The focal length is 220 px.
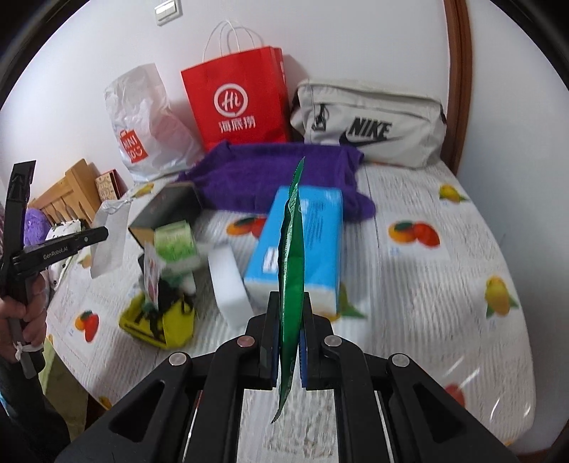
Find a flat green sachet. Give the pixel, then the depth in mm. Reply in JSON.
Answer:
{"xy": [293, 249], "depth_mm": 90}

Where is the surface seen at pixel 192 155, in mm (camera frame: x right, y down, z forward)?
(-267, -240, 528)

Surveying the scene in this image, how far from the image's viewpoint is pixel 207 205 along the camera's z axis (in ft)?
1.252

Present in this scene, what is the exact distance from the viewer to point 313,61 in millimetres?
431

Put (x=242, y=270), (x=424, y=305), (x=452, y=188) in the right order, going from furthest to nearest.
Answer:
(x=452, y=188) > (x=242, y=270) > (x=424, y=305)

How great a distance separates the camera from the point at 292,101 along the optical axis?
48.9 cm

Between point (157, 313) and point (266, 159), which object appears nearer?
point (157, 313)

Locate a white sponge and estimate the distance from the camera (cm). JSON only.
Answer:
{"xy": [229, 285], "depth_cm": 20.3}

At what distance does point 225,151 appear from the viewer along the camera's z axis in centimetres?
50.7

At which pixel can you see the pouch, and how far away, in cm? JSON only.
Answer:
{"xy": [108, 245], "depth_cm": 22.0}

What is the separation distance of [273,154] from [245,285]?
0.374 m

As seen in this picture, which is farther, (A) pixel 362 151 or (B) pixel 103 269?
(A) pixel 362 151

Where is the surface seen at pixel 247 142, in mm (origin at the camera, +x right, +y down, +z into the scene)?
(-105, -252, 508)

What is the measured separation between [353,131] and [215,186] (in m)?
0.312

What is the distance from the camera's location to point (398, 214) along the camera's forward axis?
31.9 centimetres

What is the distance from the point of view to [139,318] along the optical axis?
220mm

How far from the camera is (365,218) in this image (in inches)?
12.47

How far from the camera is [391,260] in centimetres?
26.3

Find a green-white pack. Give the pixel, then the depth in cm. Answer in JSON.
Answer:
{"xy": [176, 242], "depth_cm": 24.2}

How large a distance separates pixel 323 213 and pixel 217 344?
190 millimetres

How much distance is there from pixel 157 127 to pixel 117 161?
0.493m
